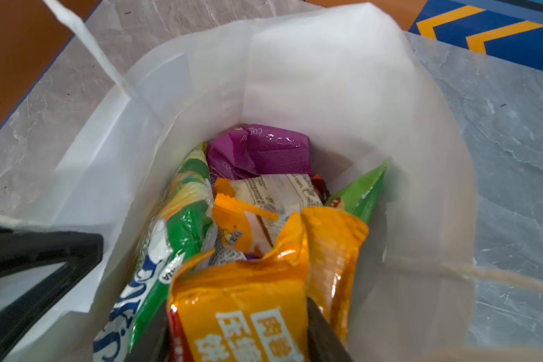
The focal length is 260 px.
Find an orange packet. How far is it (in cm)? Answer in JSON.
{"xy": [237, 320], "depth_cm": 7.3}
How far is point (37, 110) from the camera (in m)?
0.457
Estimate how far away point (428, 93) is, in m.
0.117
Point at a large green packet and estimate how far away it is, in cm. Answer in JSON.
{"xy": [181, 219], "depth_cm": 12.4}
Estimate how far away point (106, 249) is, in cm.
14.0
